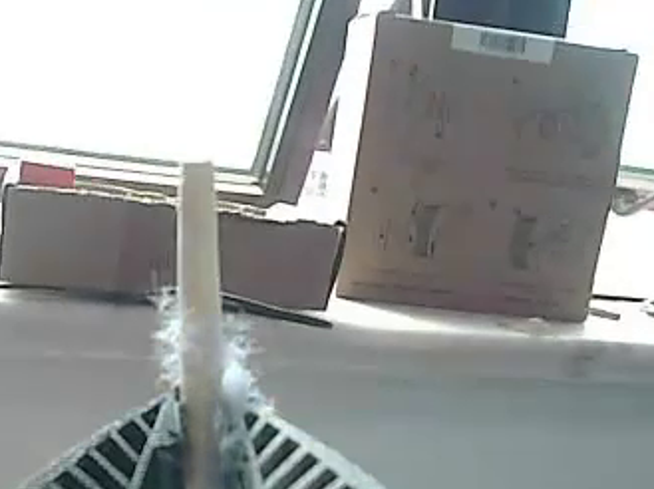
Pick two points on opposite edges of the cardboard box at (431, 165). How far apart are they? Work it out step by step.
Real span ≈ 17.9 cm
Endpoints: (334, 150), (611, 193)
Span in the image = sqrt((611 - 334)^2 + (193 - 150)^2) = 280 px
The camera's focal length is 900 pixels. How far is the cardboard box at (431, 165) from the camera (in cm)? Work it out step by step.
Depth = focal length * real span / span in the image = 900 * 17.9 / 280 = 57.5 cm
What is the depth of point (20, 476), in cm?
48.0
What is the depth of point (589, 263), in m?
0.59
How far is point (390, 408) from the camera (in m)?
0.53
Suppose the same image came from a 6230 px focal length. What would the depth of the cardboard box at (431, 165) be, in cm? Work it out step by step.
Depth = focal length * real span / span in the image = 6230 * 17.9 / 280 = 398.3 cm
